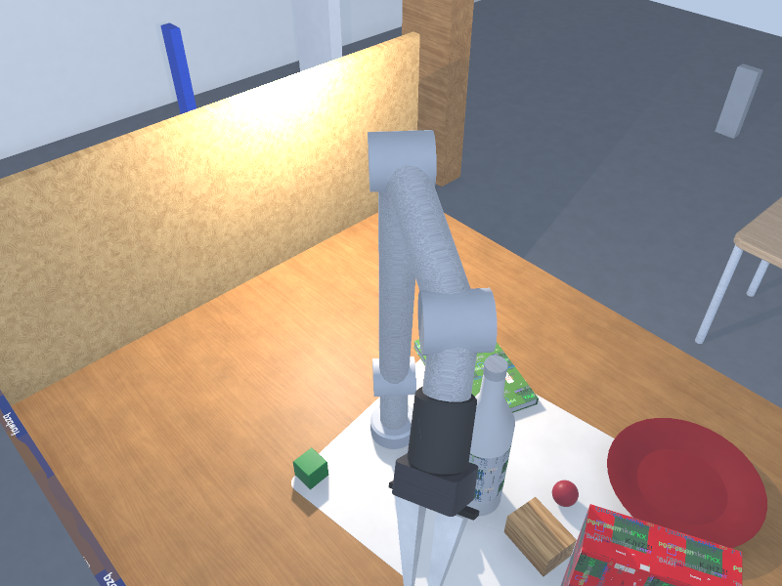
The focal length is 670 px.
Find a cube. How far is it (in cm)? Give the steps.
Pixel: (311, 468)
Opposite edges: (300, 457), (322, 479)
Span in pixels = sqrt((322 - 300)**2 + (479 - 457)**2) = 31 px
Actual span ~ 5.0 cm
Distance from the camera = focal length * actual span / span in pixels = 670 * 5.0 / 31 = 108.1 cm
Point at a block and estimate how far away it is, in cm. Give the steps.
Pixel: (540, 536)
Opposite edges: (521, 551), (557, 519)
Span in pixels = sqrt((557 - 521)**2 + (551 - 519)**2) = 48 px
Actual span ~ 7.0 cm
Distance from the camera = focal length * actual span / span in pixels = 670 * 7.0 / 48 = 97.7 cm
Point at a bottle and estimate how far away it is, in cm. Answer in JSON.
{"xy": [491, 437], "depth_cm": 90.1}
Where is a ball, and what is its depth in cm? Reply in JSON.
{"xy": [565, 493], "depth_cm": 101.5}
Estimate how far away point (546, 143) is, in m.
3.483
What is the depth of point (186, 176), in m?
1.205
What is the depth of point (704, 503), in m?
1.039
